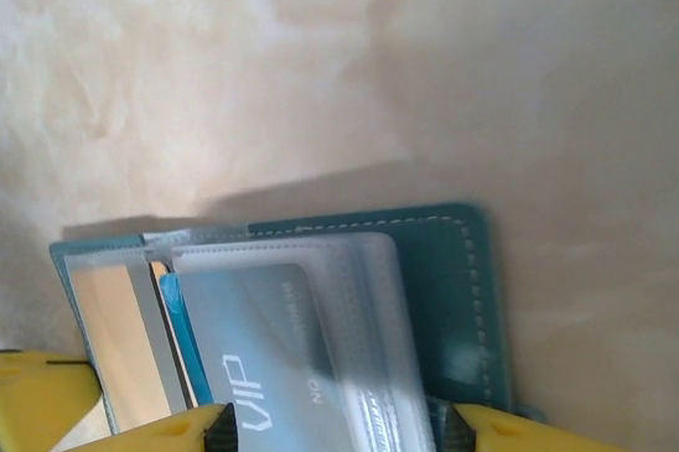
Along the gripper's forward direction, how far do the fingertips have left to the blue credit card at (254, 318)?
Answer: 23 mm
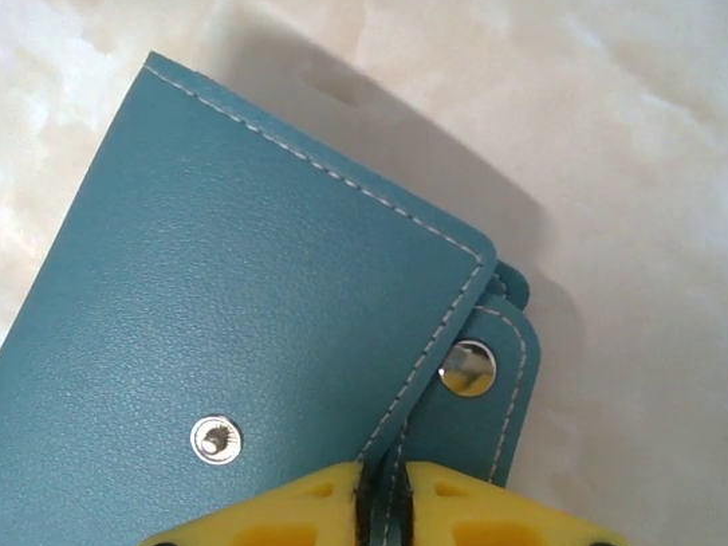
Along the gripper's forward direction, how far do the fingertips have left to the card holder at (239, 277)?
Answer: 11 mm
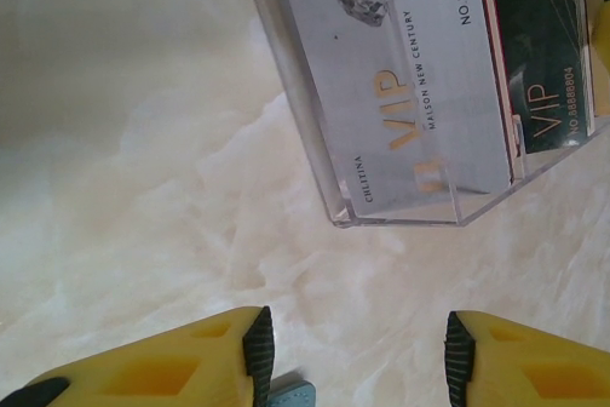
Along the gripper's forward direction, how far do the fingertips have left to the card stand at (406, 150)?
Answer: 75 mm
